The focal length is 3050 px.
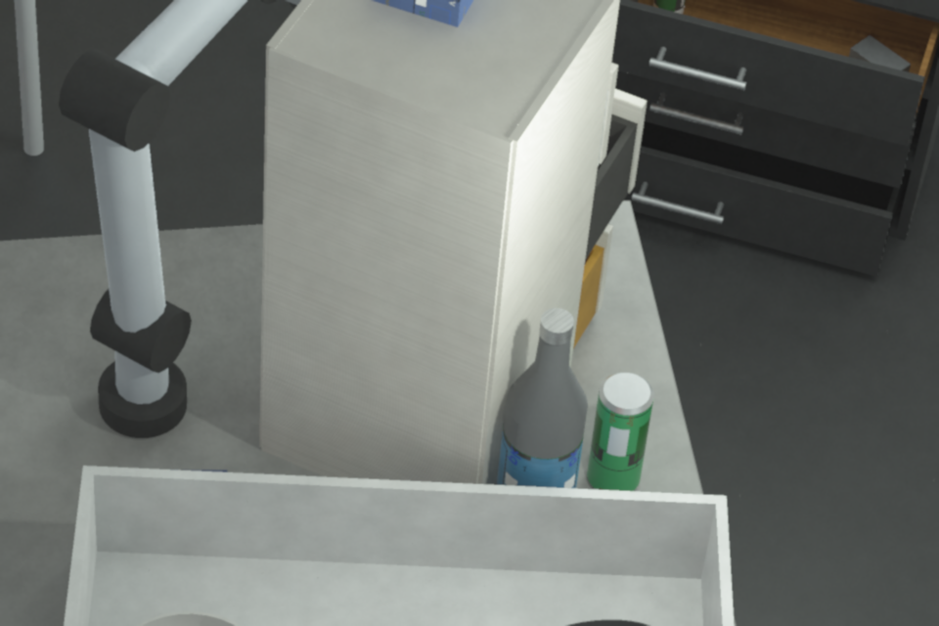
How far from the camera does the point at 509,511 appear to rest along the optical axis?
9.380 feet

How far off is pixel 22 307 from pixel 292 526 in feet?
1.401

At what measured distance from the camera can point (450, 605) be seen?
2895 millimetres

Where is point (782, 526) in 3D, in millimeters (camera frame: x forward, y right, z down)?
(4011, 412, 281)

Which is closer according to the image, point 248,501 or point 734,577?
point 248,501

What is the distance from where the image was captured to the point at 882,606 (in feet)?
12.907

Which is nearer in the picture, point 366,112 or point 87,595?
point 366,112

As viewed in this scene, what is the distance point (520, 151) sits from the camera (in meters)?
2.570

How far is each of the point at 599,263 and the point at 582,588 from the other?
35.1cm

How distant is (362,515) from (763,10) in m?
1.587

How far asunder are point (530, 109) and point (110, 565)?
656 millimetres

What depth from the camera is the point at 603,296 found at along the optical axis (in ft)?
10.305

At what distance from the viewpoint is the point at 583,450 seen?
9.960 feet

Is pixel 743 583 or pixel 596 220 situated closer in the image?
pixel 596 220

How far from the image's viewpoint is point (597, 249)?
10.072 ft

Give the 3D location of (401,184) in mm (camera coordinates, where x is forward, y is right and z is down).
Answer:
(2647, -59, -112)

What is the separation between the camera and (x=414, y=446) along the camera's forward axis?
289.4cm
